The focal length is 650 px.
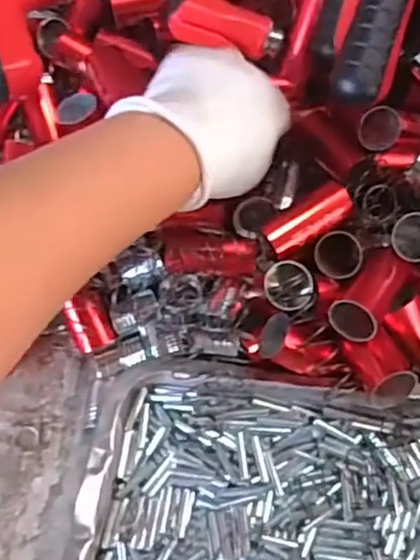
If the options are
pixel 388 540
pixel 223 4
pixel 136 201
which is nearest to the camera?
pixel 136 201

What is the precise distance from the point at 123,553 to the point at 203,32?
34.9 cm

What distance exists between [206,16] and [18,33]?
0.133 metres

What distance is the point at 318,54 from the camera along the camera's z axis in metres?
0.455

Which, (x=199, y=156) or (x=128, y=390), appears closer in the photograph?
(x=199, y=156)

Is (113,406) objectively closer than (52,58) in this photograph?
Yes

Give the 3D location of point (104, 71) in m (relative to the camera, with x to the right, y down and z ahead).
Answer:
(-0.076, -0.151, 0.473)

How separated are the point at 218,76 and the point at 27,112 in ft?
0.588

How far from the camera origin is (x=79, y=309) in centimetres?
45.1

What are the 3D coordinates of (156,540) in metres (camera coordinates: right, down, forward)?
(-0.030, 0.148, 0.385)

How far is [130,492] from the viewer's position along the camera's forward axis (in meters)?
0.400

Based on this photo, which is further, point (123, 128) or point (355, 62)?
point (355, 62)

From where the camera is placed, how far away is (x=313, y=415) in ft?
1.339

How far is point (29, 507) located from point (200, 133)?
252mm

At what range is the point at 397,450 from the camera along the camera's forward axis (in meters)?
0.394

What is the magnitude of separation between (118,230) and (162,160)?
0.043 m

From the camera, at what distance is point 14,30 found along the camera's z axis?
46.7 cm

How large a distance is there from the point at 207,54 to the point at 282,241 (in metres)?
0.125

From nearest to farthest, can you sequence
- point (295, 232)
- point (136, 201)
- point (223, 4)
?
point (136, 201) < point (295, 232) < point (223, 4)

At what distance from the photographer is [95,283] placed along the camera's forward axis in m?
0.453

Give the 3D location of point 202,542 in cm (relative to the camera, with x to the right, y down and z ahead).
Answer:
(-0.4, 14.9, 38.1)

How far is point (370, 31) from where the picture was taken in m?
0.398

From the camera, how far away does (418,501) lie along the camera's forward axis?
38.1 cm
